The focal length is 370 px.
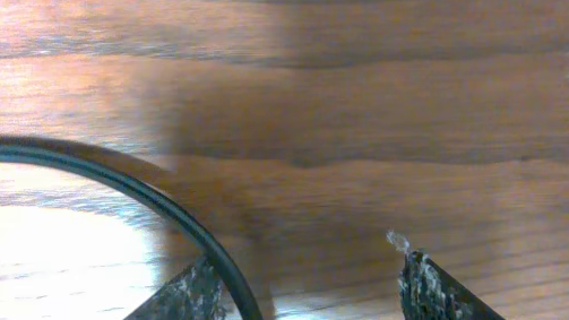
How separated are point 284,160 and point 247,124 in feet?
0.044

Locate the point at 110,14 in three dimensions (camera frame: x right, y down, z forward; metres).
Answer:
(-0.043, -0.036, 0.093)

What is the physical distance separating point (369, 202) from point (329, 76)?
36mm

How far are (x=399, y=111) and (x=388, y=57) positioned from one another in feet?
0.049

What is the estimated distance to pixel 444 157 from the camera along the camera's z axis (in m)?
0.102

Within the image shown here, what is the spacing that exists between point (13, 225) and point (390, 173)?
9.9 centimetres

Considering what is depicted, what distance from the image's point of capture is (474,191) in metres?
0.103

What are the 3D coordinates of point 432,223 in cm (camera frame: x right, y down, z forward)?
(4.2, 1.8, 10.3)

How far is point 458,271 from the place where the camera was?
105mm

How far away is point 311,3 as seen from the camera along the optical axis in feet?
0.314

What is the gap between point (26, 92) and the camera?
93mm

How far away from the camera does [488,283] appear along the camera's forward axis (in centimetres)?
10.6

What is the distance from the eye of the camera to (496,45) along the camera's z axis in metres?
0.100

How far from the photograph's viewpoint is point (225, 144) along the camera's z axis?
0.319 ft

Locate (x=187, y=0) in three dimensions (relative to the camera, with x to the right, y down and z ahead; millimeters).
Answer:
(-25, -41, 94)

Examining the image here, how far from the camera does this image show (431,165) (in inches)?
4.00

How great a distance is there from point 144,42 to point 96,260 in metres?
0.057

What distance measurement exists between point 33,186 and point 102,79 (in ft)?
0.105
